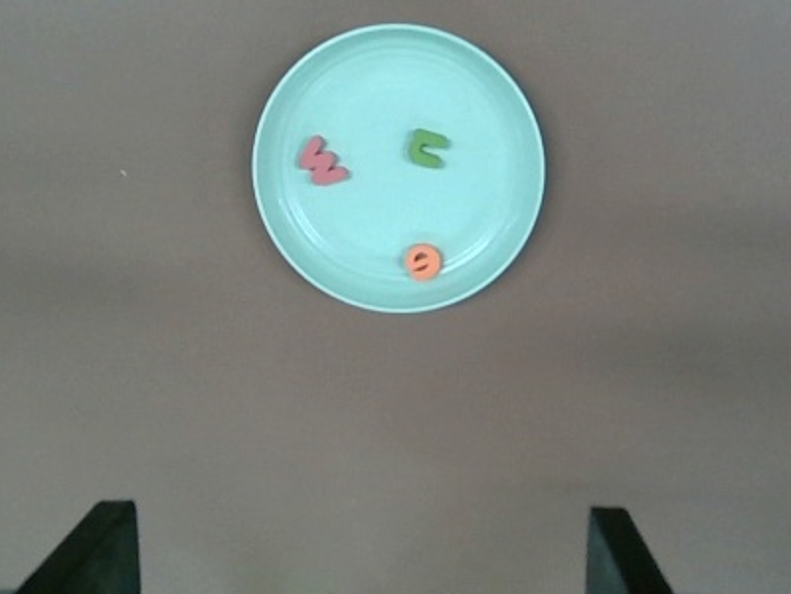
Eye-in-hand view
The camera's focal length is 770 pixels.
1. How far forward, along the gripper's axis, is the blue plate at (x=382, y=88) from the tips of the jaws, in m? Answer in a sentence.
The approach depth from the fingertips to the blue plate is about 0.379 metres.
